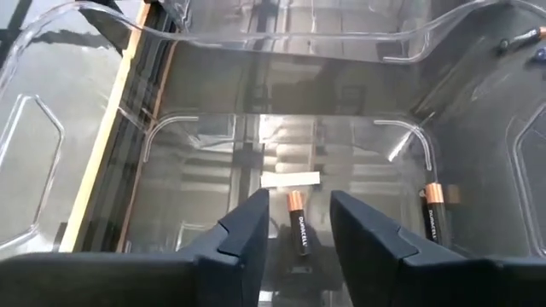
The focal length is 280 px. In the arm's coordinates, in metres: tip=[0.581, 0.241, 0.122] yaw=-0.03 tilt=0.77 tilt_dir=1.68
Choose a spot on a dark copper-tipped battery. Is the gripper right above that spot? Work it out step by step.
Dark copper-tipped battery: at (298, 227)
Spot straight below the gripper: (308, 238)
Error right in the picture ≈ -0.008 m
Error up in the picture ≈ 0.008 m
Picture right, in the arm's axes = (cos(yaw), sin(yaw)) = (cos(-0.03), sin(-0.03)) = (1.000, -0.030)
Picture up, in the arm's axes = (-sin(yaw), cos(yaw)) = (0.030, 1.000)
Move = error right × picture right + error up × picture up = -0.008 × (1.000, -0.030) + 0.008 × (0.030, 1.000) = (-0.008, 0.008) m
Goal = tip + move = (0.581, 0.241) + (-0.008, 0.008) = (0.573, 0.249) m
Distance to move = √((-0.008)² + 0.008²) = 0.011 m
Lined up (within 0.02 m)? 0.011 < 0.02, so yes
